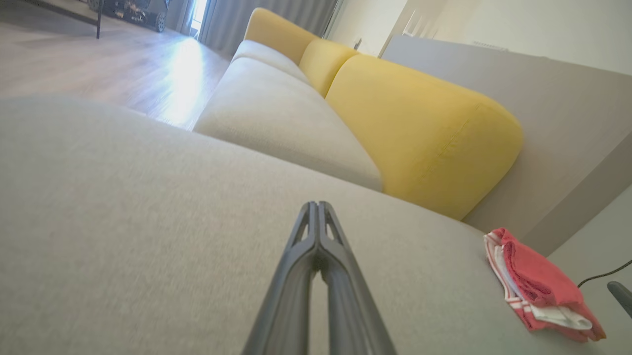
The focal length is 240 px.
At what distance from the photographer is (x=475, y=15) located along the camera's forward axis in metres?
1.352

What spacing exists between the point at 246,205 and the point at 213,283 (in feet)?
0.349

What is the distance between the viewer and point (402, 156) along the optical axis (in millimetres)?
780

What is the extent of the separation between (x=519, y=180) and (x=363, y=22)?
2046mm

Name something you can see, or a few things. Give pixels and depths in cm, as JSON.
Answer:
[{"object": "yellow backrest", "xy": [419, 133], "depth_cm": 74.3}]

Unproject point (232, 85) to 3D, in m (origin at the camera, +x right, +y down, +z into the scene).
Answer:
(-0.282, -0.350, 0.810)

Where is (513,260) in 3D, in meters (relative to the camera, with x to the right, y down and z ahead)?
(0.341, 0.124, 0.406)

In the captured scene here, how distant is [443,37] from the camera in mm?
1541

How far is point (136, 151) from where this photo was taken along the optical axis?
0.286m

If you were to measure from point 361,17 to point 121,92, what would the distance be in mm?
2082

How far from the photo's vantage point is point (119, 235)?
19.2cm

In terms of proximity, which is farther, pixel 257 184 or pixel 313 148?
pixel 313 148

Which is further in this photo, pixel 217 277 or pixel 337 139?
pixel 337 139

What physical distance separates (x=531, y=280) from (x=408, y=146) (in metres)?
0.493

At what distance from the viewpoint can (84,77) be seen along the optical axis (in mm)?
1093

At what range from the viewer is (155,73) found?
152.8 centimetres

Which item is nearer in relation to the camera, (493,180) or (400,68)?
(493,180)

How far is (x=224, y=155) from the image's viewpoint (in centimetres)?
37.0
